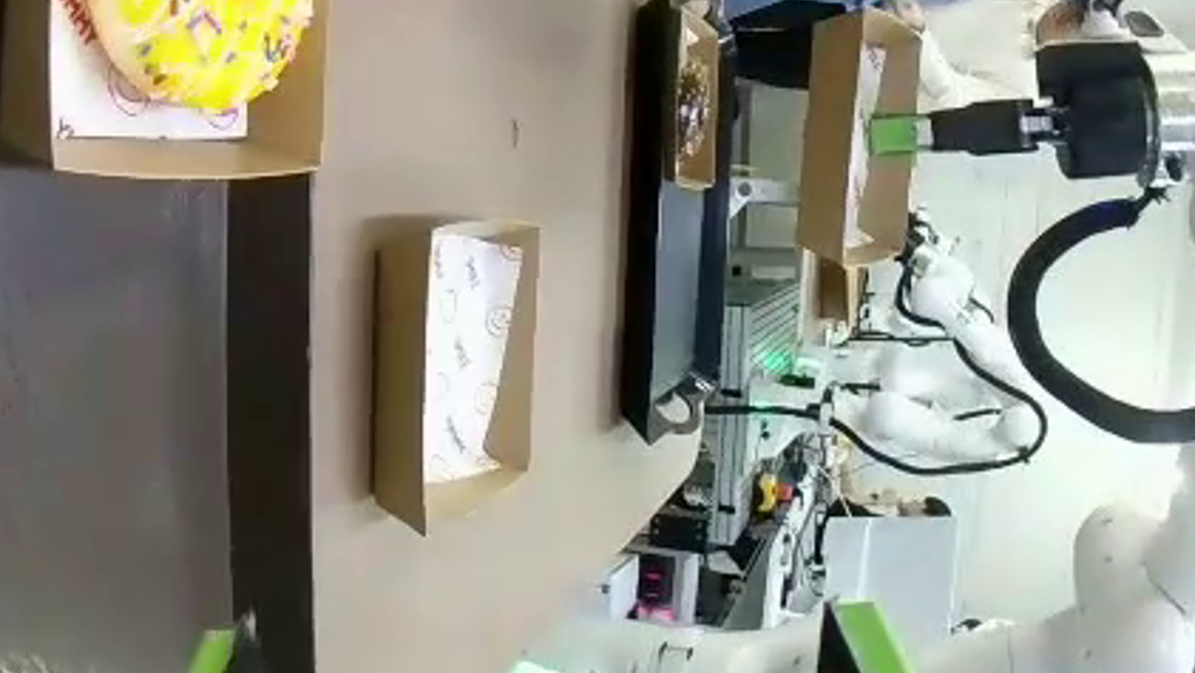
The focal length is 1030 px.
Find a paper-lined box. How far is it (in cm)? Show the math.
Pixel: (461, 279)
Endpoints: (452, 515), (458, 223)
Span in the image = sqrt((458 - 452)**2 + (515 - 223)**2) = 292 px
Physical span ~ 15.2 cm
Depth = focal length * physical span / span in the image = 1030 * 15.2 / 292 = 53.6 cm
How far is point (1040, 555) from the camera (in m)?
4.093
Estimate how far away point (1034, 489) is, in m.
4.135
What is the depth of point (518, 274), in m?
0.592
